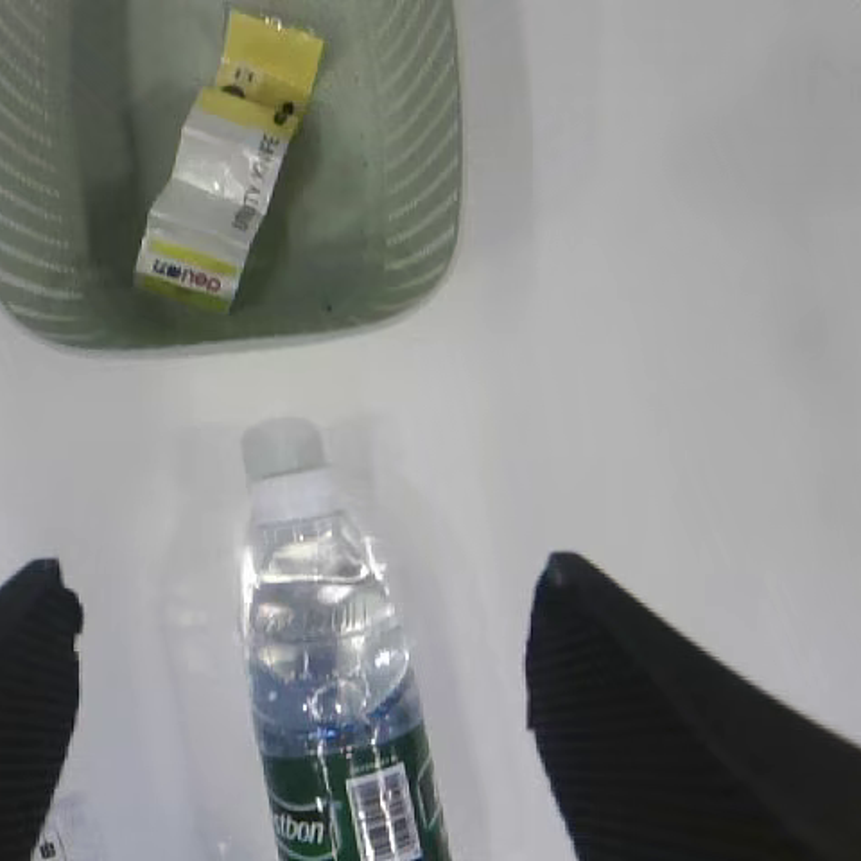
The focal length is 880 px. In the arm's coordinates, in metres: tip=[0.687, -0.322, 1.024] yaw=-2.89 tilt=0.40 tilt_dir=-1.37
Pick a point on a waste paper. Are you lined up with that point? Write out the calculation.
Waste paper: pixel (217, 162)
Going straight down, the gripper lands at: (275, 444)
Offset right in the picture: about -0.022 m
Offset up in the picture: about 0.108 m
Picture right, in the arm's axes = (cos(yaw), sin(yaw)) = (cos(-2.89), sin(-2.89)) = (-0.969, -0.249)
Picture up, in the arm's axes = (-sin(yaw), cos(yaw)) = (0.249, -0.969)
Move = offset right * picture right + offset up * picture up = -0.022 * (-0.969, -0.249) + 0.108 * (0.249, -0.969) = (0.048, -0.099) m
New position = tip + move = (0.687, -0.322) + (0.048, -0.099) = (0.735, -0.421) m
Distance to move = sqrt(0.048^2 + (-0.099)^2) = 0.110 m
Lined up (within 0.02 m)? 0.110 >= 0.02, so no
